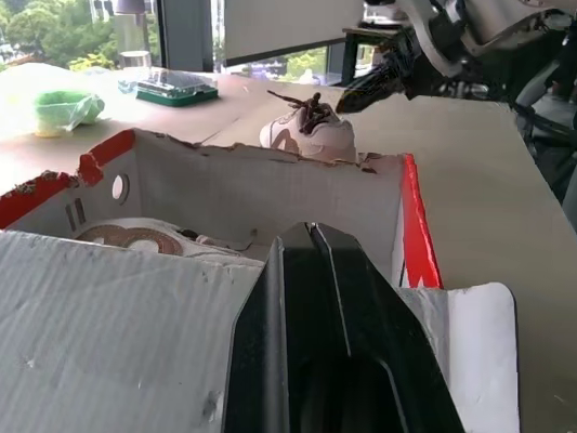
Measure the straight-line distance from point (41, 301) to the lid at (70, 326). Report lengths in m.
0.016 m.

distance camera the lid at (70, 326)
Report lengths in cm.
13.2 cm.

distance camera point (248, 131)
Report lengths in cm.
55.7 cm.

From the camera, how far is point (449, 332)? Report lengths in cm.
12.5 cm.

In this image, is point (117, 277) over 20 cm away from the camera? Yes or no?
No.

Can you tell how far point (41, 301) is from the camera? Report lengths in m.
0.138 m.

